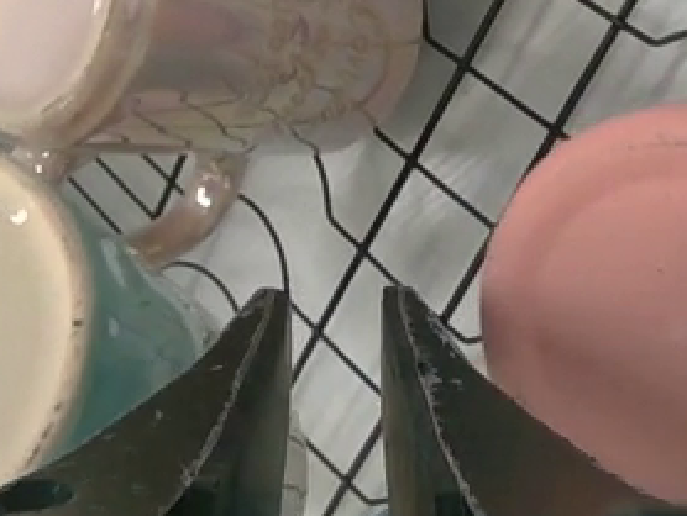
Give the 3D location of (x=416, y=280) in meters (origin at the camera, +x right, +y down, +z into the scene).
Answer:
(0.024, 0.007, 0.314)

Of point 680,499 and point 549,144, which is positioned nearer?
point 680,499

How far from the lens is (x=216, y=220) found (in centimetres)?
32.6

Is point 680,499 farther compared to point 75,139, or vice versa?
point 75,139

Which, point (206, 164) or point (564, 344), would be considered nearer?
point (564, 344)

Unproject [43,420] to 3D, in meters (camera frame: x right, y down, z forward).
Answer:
(-0.045, 0.024, 0.147)

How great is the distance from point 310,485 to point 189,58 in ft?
0.591

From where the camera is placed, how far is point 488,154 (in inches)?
11.55

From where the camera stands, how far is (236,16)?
0.234m

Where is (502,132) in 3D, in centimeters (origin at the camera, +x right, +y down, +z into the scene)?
(4.8, -3.8, 29.0)

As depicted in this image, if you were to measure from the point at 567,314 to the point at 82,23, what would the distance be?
0.441 ft

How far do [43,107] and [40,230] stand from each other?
84mm

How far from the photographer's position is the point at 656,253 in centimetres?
13.0

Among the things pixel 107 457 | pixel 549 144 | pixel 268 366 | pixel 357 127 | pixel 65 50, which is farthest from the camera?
pixel 357 127

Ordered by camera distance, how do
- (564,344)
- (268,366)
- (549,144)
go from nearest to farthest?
(268,366) → (564,344) → (549,144)

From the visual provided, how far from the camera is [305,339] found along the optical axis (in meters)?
0.346

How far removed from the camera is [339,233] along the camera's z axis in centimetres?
33.1

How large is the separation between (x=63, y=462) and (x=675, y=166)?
0.085m

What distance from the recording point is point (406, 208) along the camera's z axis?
31.4cm

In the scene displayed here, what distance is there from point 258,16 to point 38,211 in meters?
0.106

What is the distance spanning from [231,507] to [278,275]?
0.280 metres

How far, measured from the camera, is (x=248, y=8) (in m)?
0.237

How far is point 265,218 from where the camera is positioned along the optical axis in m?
0.350
